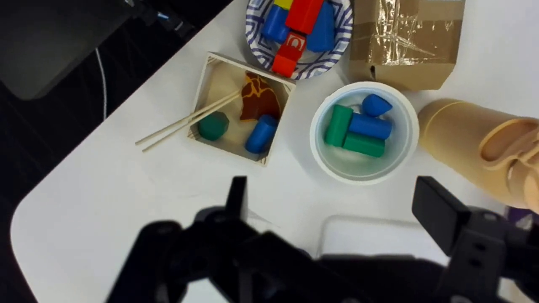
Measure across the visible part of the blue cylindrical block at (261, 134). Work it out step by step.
Physical span ~ 6.8 cm
Endpoints: (251, 152), (272, 117)
Span in the image = sqrt((272 - 251)**2 + (152 - 117)**2) = 41 px
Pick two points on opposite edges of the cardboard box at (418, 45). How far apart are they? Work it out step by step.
Physical span ~ 14.0 cm
Endpoints: (352, 45), (458, 45)
Span in the image = 458 - 352 = 106 px
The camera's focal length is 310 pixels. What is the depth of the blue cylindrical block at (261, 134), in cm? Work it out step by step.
Distance = focal length * physical span / span in the image = 310 * 6.8 / 41 = 51.4 cm
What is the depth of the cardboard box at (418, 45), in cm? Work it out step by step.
Distance = focal length * physical span / span in the image = 310 * 14.0 / 106 = 40.9 cm
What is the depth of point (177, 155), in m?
0.533
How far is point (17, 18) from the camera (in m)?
0.349
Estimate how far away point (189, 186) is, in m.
0.547
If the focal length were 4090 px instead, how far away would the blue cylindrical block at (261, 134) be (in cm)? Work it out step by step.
Distance = focal length * physical span / span in the image = 4090 * 6.8 / 41 = 678.3 cm
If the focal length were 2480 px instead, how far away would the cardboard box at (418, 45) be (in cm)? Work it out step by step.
Distance = focal length * physical span / span in the image = 2480 * 14.0 / 106 = 327.5 cm
